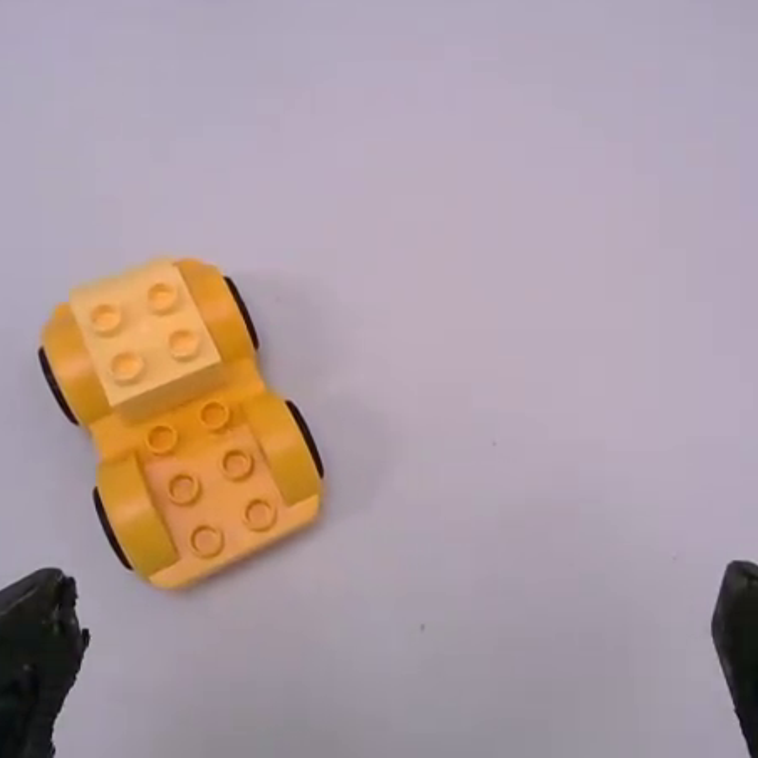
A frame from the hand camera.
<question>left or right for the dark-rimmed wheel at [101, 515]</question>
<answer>left</answer>
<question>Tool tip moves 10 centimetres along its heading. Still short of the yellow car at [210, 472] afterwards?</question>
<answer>no</answer>
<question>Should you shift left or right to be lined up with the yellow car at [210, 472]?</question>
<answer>left</answer>
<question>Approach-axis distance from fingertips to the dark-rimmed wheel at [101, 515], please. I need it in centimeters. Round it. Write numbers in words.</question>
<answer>seven centimetres</answer>
